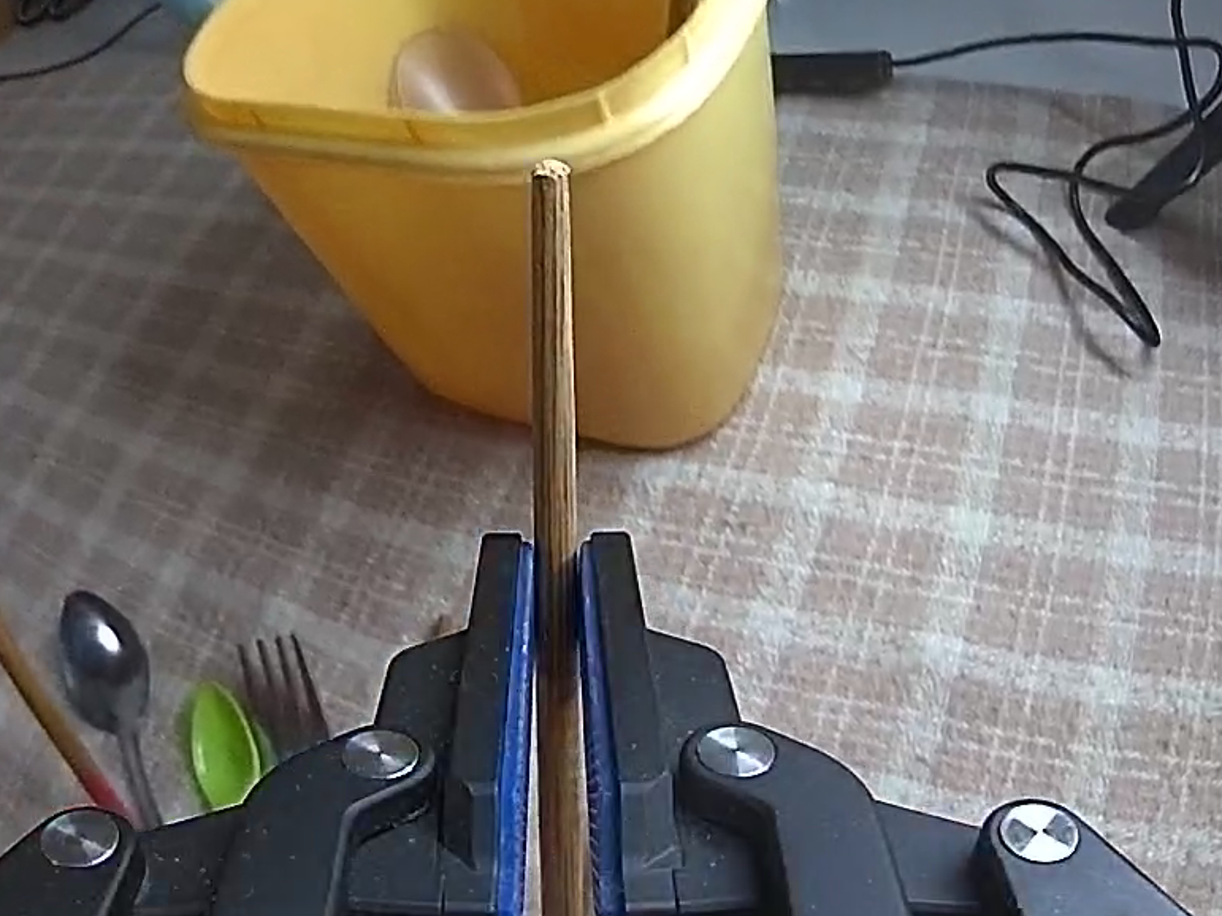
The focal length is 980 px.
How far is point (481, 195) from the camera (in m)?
0.20
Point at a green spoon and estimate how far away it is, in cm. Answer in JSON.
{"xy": [225, 740], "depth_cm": 26.0}
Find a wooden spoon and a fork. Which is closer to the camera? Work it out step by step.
Wooden spoon: at (450, 75), depth ~ 30.9 cm
Fork: at (284, 677), depth ~ 27.1 cm
Depths: 27.1 < 30.9
Closer to the camera: fork
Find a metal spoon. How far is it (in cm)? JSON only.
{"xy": [102, 669], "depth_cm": 28.0}
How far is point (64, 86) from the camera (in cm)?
56.5
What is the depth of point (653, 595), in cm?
26.5
